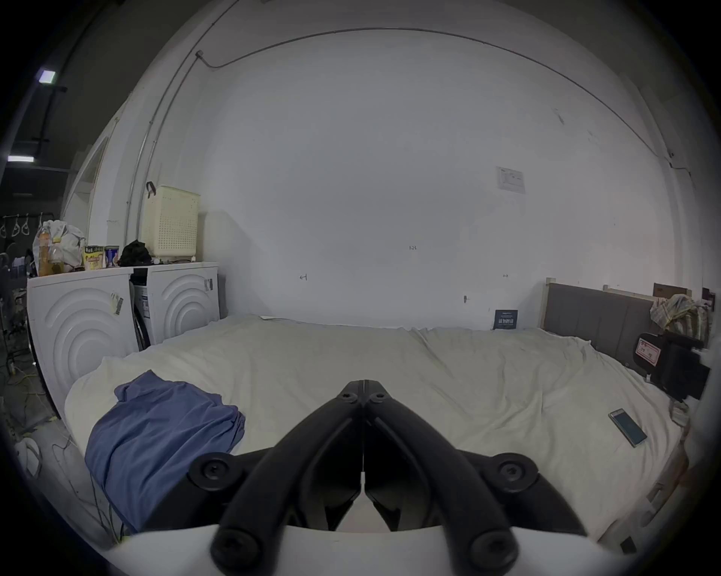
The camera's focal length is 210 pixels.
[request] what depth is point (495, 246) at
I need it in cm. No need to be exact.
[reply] Around 112 centimetres.
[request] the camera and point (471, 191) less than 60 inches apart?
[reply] Yes.
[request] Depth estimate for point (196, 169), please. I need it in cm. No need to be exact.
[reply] Around 131 centimetres.
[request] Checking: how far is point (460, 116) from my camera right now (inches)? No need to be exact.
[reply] Around 41 inches.
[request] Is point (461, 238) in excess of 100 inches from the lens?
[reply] No.
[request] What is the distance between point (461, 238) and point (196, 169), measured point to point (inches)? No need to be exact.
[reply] Around 85 inches.
